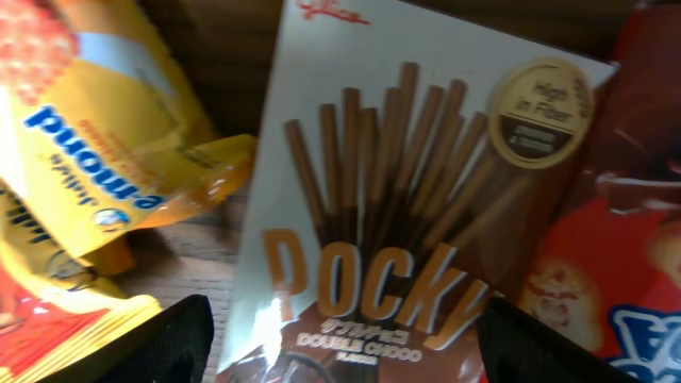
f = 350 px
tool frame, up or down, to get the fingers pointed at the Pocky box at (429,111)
You'd move up.

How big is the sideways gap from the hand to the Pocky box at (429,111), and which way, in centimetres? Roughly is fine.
About 2 centimetres right, I think.

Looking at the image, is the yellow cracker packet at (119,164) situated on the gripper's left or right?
That's left.

